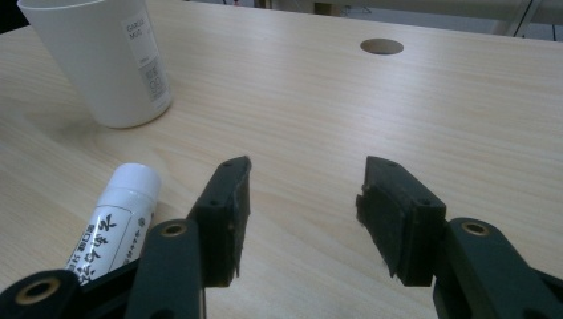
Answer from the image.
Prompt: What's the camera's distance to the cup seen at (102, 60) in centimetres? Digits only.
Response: 20.4

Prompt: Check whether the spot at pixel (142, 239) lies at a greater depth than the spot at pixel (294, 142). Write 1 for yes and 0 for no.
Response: 0

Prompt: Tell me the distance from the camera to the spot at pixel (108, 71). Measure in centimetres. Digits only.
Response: 21.0

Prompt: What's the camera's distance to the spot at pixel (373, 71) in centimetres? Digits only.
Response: 30.2

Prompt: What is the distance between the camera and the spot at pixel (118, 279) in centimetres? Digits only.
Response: 6.1

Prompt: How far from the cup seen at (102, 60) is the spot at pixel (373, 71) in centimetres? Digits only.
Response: 24.5

